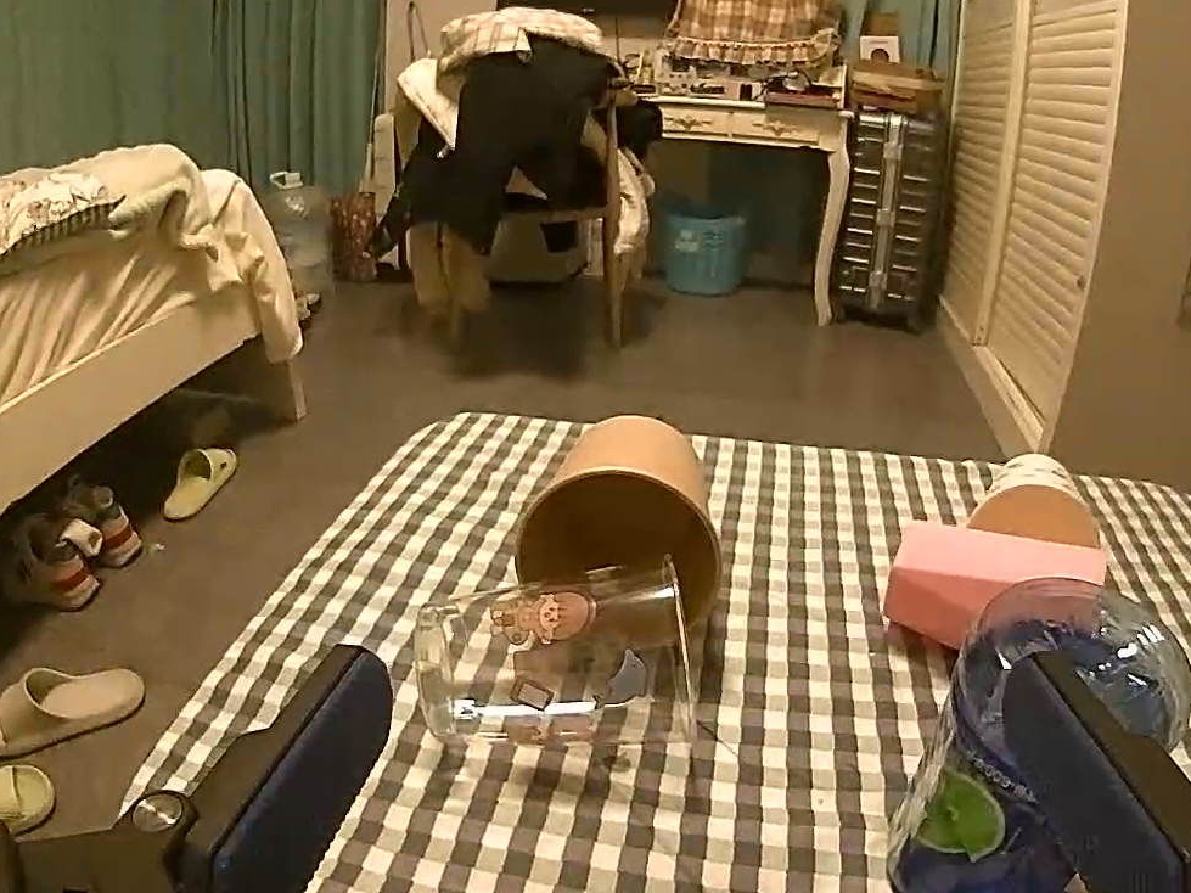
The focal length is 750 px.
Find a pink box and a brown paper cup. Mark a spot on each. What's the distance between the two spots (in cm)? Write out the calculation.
Pink box: pixel (949, 572), depth ≈ 31.3 cm
Brown paper cup: pixel (631, 494), depth ≈ 31.6 cm
Gap across the image ≈ 14.3 cm
Depth gap = 31.6 - 31.3 = 0.3 cm
Distance = √(gap across the image² + depth gap²) = √(14.3² + 0.3²) = 14.3 cm
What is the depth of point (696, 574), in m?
0.316
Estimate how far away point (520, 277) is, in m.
2.449
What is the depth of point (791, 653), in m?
0.327
